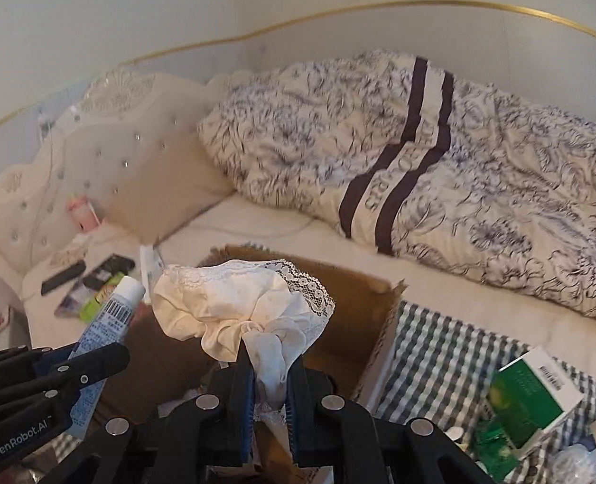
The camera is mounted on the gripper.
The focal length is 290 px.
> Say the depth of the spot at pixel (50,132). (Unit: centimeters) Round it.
75cm
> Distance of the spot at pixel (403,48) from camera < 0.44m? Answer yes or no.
no
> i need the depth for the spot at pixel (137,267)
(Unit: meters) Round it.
0.63m
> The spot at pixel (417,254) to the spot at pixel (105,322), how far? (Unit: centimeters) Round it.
48cm
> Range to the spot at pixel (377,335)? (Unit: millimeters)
295mm
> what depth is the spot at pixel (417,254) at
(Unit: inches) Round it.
19in
